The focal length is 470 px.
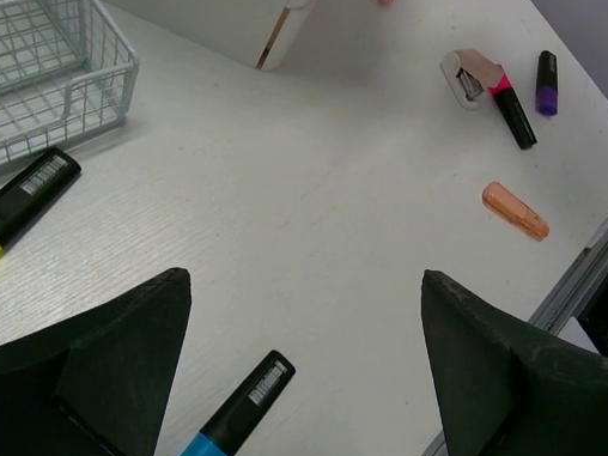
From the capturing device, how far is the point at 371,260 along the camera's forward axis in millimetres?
406

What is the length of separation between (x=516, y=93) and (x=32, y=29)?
1.685ft

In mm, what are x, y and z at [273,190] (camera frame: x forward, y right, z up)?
(391, -25, 31)

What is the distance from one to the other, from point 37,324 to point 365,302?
236 mm

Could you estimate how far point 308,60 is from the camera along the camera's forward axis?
1.494 feet

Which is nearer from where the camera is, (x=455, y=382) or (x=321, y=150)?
(x=455, y=382)

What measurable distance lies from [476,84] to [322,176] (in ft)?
0.74

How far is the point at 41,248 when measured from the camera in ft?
1.01

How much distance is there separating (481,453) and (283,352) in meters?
0.27

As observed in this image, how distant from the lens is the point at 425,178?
463 mm

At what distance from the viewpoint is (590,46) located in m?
0.67

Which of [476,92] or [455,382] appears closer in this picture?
[455,382]

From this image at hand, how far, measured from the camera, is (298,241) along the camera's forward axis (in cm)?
38.4

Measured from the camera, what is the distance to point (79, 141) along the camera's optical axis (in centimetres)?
34.3

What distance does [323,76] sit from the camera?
1.496ft

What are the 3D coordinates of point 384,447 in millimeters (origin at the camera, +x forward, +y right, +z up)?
(354, 62, -166)

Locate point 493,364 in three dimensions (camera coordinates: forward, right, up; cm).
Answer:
(8.4, 3.5, -2.5)

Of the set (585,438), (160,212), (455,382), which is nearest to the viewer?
(585,438)

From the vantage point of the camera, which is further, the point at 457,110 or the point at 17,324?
the point at 457,110

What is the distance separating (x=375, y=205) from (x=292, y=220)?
0.09 meters

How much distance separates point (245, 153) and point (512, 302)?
29.3cm

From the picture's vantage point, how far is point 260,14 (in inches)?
14.91

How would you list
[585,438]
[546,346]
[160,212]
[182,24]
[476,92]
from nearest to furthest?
[585,438]
[546,346]
[160,212]
[182,24]
[476,92]
